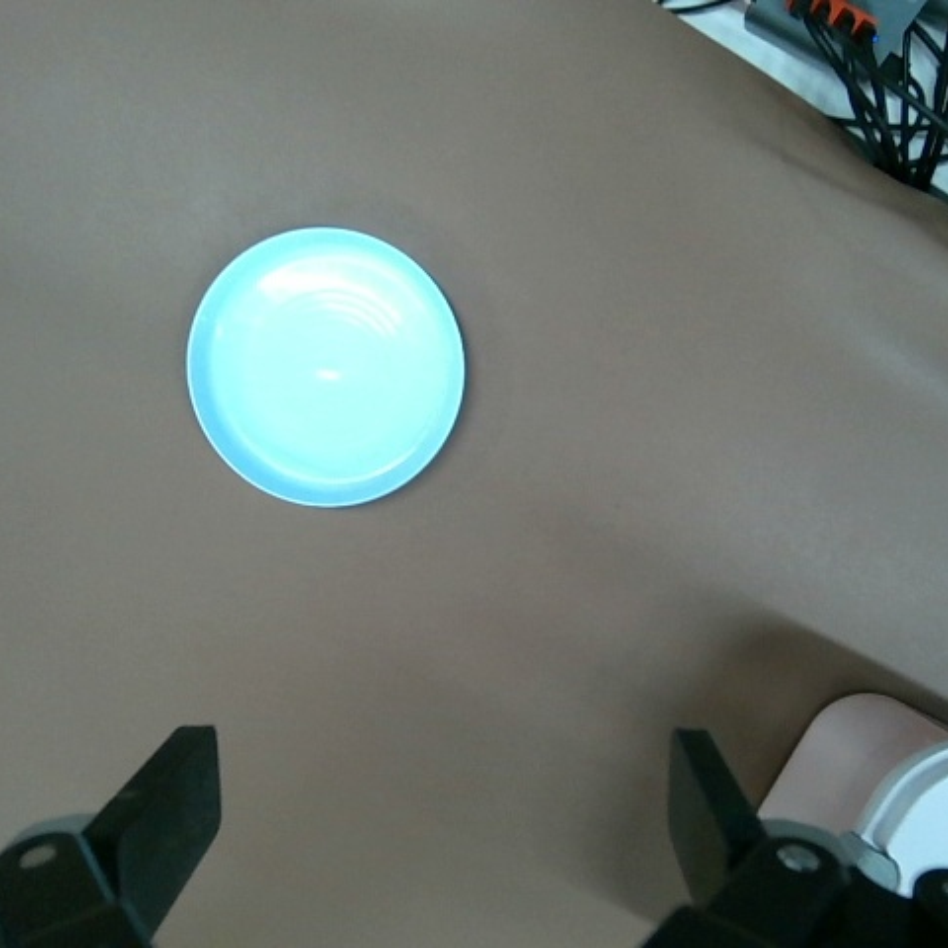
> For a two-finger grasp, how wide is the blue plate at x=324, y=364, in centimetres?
18.7 cm.
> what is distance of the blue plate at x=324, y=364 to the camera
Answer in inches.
20.8 in.
